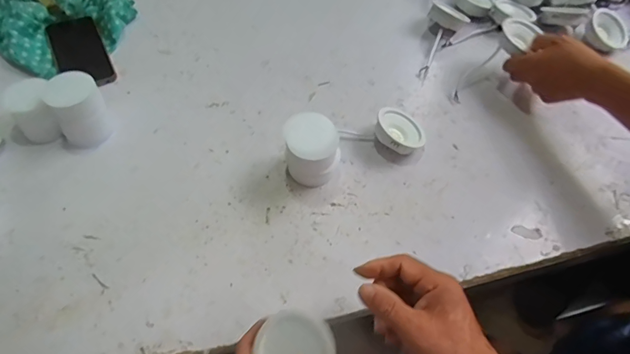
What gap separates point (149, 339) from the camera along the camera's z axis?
0.41m

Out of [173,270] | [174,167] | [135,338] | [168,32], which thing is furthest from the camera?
[168,32]

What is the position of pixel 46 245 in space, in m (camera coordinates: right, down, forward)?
(-0.308, 0.079, 0.469)

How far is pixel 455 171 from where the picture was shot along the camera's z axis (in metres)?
0.53

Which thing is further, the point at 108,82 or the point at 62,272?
the point at 108,82

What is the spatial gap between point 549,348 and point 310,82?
80.7 centimetres

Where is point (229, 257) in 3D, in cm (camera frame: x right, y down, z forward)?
(-9.7, 9.1, 46.6)

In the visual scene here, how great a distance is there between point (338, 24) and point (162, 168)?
15.19 inches

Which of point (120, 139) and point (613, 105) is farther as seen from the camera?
point (120, 139)

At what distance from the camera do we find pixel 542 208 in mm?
501

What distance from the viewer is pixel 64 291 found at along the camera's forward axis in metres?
0.44

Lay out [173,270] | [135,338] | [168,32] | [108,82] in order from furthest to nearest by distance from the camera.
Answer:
[168,32] → [108,82] → [173,270] → [135,338]

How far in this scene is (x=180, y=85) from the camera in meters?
0.62

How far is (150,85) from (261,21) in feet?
0.71

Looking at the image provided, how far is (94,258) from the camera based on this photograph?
46.4 centimetres

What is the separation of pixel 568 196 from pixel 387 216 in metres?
0.23

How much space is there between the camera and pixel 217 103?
602mm

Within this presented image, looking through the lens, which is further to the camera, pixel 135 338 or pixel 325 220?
pixel 325 220

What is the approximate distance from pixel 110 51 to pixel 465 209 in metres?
0.58

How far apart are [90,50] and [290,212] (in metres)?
0.43

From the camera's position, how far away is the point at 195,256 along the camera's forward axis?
465 millimetres

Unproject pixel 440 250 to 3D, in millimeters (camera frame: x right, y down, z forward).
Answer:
(145, 85, 472)

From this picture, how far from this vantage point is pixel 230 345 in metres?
0.41
